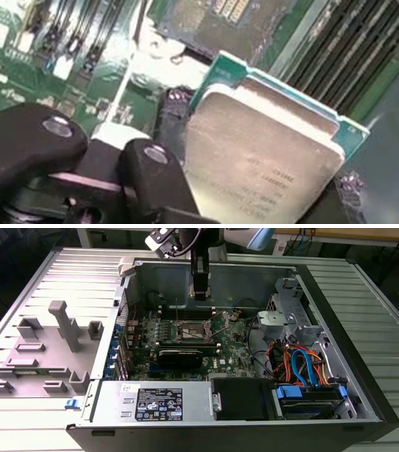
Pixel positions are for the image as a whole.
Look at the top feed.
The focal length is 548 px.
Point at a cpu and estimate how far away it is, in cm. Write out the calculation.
Pixel: (262, 164)
Endpoints: (186, 123), (316, 197)
Span in pixels = √((316 − 186)² + (197 − 123)²) = 150 px
Actual span ≈ 4.2 cm
Depth = focal length × actual span / span in pixels = 548 × 4.2 / 150 = 15.3 cm
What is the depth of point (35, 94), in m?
0.279
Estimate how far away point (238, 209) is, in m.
0.155
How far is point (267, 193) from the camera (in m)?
0.152
